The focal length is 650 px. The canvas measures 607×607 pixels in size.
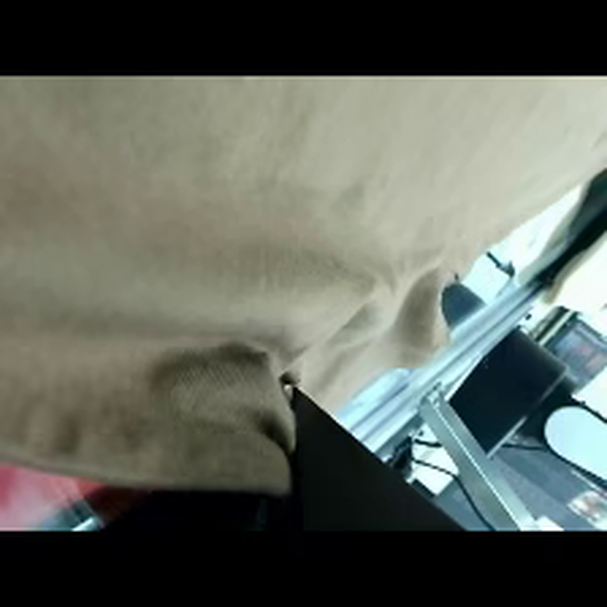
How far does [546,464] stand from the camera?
163.5 centimetres

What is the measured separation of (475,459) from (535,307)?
12.45 inches

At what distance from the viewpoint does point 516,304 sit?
2.392 ft

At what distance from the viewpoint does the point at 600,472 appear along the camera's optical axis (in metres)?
0.634

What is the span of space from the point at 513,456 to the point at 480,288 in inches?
49.04

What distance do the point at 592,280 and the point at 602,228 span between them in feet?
0.251

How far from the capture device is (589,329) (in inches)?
116.06

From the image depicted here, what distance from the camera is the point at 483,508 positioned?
0.517 metres

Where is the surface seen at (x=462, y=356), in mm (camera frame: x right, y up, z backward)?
(171, -41, -619)

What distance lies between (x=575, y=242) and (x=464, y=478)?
1.240ft

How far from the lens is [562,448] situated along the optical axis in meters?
0.656

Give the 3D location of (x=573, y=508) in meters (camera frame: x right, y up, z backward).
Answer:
(0.726, -0.486, -1.626)

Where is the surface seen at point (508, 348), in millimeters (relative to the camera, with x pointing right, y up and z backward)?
(236, -36, -681)

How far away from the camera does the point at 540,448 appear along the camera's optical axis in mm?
683

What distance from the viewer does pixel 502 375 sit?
0.676m

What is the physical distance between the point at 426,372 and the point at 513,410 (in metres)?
0.147

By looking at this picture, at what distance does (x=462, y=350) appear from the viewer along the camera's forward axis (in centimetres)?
62.0

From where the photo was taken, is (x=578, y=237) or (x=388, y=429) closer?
(x=388, y=429)

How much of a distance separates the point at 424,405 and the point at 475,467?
0.220 feet
